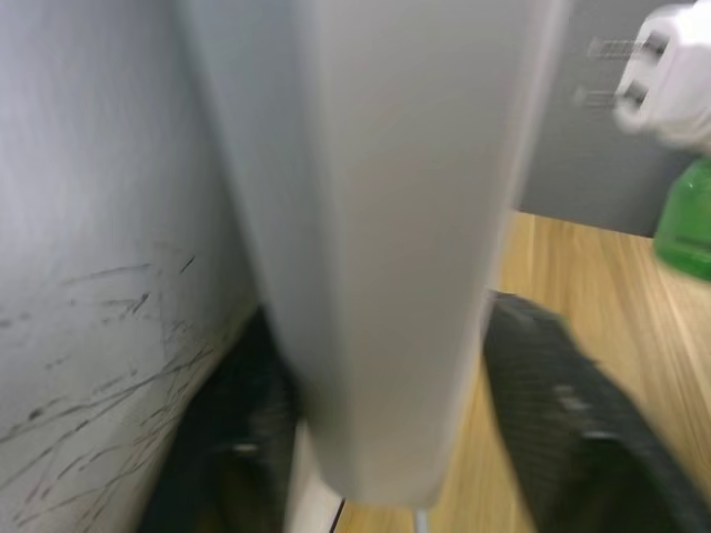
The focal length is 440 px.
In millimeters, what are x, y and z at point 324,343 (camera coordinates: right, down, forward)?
(-5, 12, 65)

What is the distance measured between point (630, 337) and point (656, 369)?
3.7 cm

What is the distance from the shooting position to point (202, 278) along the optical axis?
0.07m

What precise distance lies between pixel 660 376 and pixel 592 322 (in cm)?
7.1

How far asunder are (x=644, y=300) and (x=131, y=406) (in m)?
0.50

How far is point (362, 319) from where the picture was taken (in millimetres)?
61

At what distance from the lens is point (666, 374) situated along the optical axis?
0.37 meters

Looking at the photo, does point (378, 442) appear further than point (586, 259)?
No

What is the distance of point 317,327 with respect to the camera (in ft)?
0.21

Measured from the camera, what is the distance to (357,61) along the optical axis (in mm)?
45

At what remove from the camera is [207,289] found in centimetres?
7.2

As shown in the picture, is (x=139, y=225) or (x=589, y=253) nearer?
(x=139, y=225)

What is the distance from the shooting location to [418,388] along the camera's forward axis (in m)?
0.07

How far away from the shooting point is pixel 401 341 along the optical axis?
2.51 inches

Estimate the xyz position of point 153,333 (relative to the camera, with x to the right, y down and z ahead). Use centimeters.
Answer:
(-3.2, 1.1, 6.9)

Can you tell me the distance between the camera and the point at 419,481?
9.0 centimetres

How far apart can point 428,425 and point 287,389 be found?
0.089 ft

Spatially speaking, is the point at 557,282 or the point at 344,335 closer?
the point at 344,335

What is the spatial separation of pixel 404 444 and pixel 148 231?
0.06m

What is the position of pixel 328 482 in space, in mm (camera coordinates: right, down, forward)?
(-6, 47, 95)

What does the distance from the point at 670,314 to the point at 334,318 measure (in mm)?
482
